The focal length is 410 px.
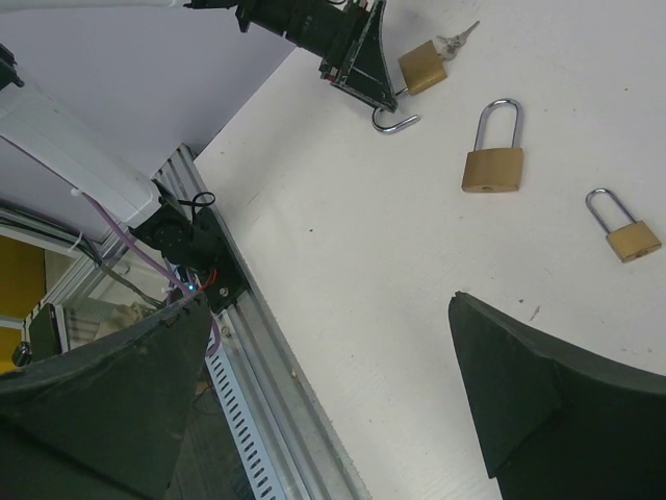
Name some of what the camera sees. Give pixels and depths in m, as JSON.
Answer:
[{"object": "aluminium rail", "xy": [270, 375], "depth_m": 0.507}, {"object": "key", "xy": [458, 40], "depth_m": 0.527}]

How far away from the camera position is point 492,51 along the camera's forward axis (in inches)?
19.50

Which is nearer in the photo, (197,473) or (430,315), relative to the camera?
(430,315)

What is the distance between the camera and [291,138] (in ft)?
2.106

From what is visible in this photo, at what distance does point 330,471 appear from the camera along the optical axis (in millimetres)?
422

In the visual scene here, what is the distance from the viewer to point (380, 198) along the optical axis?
50.8cm

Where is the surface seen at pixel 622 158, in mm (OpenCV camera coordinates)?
(269, -88, 374)

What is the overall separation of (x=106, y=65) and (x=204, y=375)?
0.539 meters

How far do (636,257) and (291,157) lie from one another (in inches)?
17.93

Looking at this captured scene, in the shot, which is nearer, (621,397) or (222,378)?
(621,397)

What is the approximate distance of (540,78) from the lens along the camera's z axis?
0.448 metres

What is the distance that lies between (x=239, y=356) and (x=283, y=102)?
0.422m

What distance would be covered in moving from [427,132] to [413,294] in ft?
0.681

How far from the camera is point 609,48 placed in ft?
1.373

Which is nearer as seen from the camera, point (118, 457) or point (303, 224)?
point (118, 457)

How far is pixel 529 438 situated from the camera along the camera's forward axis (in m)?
0.091

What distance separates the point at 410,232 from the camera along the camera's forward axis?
0.468 metres

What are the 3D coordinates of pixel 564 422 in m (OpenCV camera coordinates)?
(0.044, 0.032, 0.077)
